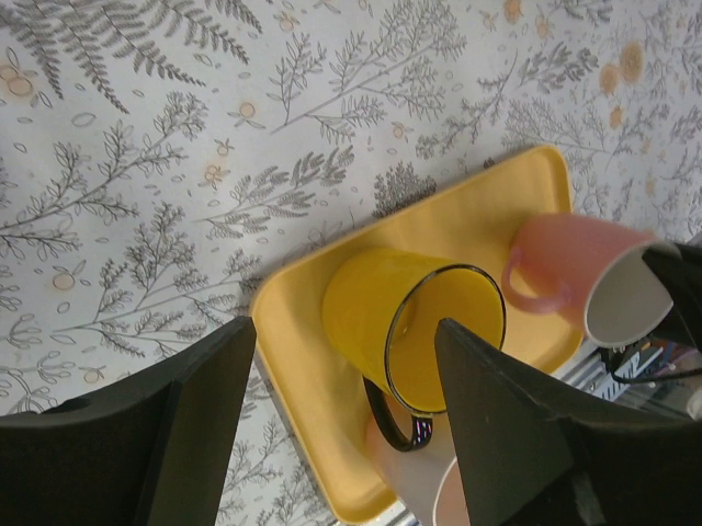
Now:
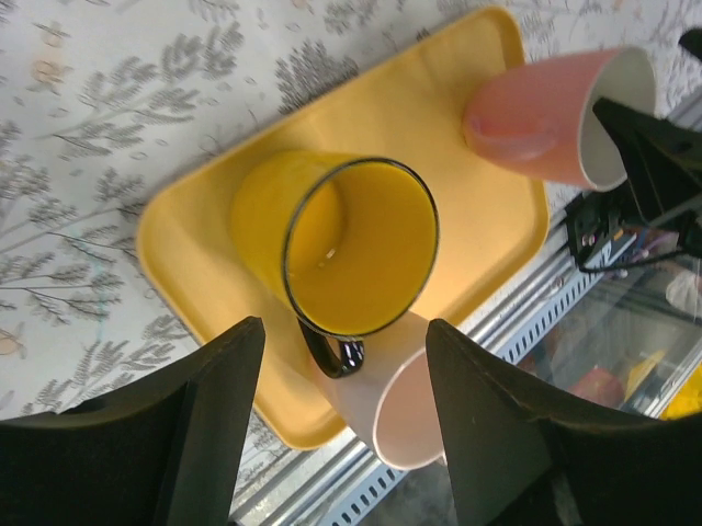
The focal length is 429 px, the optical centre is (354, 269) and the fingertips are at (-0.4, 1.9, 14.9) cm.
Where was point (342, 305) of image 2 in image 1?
[414, 384]
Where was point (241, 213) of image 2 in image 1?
[334, 295]
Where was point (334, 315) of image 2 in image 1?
[411, 390]
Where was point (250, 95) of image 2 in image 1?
[352, 201]
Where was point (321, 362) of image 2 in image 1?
[389, 435]
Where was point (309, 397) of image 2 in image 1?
[361, 471]
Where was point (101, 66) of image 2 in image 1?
[251, 171]
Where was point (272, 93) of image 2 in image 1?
[369, 200]
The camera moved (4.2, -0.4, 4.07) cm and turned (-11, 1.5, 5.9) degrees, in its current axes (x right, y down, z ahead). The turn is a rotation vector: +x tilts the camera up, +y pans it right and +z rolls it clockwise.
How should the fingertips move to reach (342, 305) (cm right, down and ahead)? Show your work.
Match in image 1: (414, 384)
Lens distortion: small
Corrected for the turn = (414, 384) rotated by (11, -1.5, -5.9) degrees = (408, 293)
Shift in x = 408 - 342 = 66 px
Pixels from centre = 408 - 354 = 54 px
Depth = (focal length * move right - pixels from centre * move ahead) / shift = (429 * 4.2 - 54 * 4.07) / 66 = (1801.8 - 219.78) / 66 = 1582.02 / 66 = 24.0 cm
Right of the camera = (x - centre x) * depth / focal length = (342 - 354) * 24.0 / 429 = -0.7 cm
Down from the camera = (y - centre y) * depth / focal length = (305 - 269) * 24.0 / 429 = 2.0 cm
From the fingertips = (right, down, depth) - fingertips = (-0.7, 2.0, 24.0) - (-0.4, 1.9, 14.9) = (-0.3, 0.1, 9.1) cm
Would the fingertips close on that exact spot? no
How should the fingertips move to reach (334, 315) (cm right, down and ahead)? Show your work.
Match in image 1: (411, 390)
Lens distortion: small
Corrected for the turn = (411, 390) rotated by (11, -1.5, -5.9) degrees = (405, 299)
Shift in x = 405 - 334 = 71 px
Pixels from centre = 405 - 354 = 51 px
Depth = (focal length * move right - pixels from centre * move ahead) / shift = (429 * 4.2 - 51 * 4.07) / 71 = (1801.8 - 207.57) / 71 = 1594.23 / 71 = 22.5 cm
Right of the camera = (x - centre x) * depth / focal length = (334 - 354) * 22.5 / 429 = -1.0 cm
Down from the camera = (y - centre y) * depth / focal length = (315 - 269) * 22.5 / 429 = 2.4 cm
From the fingertips = (right, down, depth) - fingertips = (-1.0, 2.4, 22.5) - (-0.4, 1.9, 14.9) = (-0.6, 0.5, 7.6) cm
Would the fingertips close on that exact spot? no
